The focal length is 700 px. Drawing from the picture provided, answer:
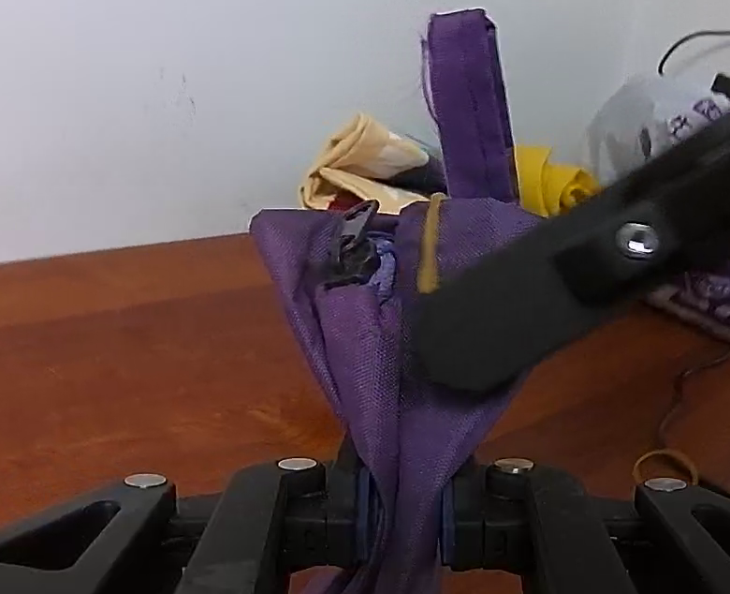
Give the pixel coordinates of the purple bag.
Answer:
[390,340]

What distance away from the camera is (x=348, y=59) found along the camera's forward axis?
2.121 ft

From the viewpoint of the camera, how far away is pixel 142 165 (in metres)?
0.590

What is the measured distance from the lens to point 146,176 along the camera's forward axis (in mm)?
596

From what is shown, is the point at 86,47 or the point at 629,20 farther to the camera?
the point at 629,20

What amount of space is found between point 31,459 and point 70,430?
32mm

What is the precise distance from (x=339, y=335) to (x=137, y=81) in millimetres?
508

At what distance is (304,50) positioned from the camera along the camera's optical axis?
2.029 feet

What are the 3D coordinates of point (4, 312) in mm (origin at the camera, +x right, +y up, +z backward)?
(-256, -13, -459)

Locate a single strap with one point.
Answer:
[470,106]

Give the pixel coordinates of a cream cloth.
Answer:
(362,162)

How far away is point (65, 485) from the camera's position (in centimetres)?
33.6

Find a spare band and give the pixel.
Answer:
(668, 467)

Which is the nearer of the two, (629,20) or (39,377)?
(39,377)

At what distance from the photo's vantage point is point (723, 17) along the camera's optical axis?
68.3 cm

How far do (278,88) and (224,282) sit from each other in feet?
0.635

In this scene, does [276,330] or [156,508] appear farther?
[276,330]

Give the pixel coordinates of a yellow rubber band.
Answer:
[429,246]

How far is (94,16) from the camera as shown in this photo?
0.505m

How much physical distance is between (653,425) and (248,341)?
0.945 feet

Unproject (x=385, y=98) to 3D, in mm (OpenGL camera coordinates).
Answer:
(19, 197, -690)

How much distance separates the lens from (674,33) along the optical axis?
733 mm
